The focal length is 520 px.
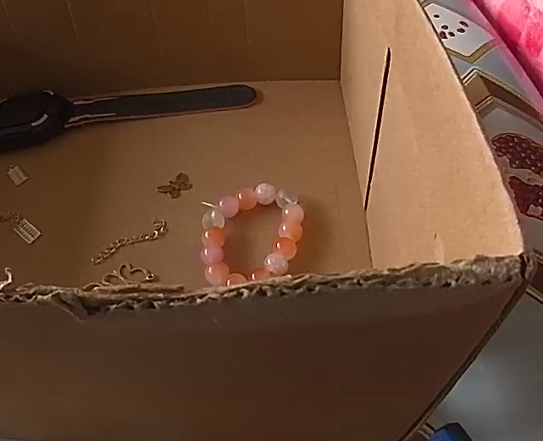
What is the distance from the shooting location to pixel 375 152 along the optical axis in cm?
20.8

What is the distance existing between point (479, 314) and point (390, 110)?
10.7 centimetres

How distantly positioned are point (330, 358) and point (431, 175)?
0.061m

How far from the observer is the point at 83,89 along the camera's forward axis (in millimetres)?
295

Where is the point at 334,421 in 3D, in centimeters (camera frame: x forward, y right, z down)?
(13.5, 1.8, 5.4)

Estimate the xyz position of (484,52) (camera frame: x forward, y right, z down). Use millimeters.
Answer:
(322, 146, -116)

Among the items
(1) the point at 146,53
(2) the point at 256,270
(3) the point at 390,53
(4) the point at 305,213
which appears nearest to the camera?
(3) the point at 390,53

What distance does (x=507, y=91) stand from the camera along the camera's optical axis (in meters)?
0.292

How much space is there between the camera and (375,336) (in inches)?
3.59

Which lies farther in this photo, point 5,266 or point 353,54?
point 353,54

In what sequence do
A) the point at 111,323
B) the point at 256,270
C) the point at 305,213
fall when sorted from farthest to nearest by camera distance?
the point at 305,213
the point at 256,270
the point at 111,323

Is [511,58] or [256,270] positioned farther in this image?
[511,58]

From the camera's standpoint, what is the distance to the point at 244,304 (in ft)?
0.264

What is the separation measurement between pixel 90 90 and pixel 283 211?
153 millimetres

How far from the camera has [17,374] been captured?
0.107 metres

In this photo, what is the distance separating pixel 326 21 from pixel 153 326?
0.757 feet

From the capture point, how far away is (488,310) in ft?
0.284

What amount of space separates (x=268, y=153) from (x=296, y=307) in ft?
0.609

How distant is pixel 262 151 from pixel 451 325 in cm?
18.4

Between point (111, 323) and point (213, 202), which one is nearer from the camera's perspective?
point (111, 323)

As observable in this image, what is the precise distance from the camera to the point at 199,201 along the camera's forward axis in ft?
0.790

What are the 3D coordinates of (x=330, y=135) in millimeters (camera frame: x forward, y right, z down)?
(269, 31, -44)

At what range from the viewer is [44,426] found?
14.7cm
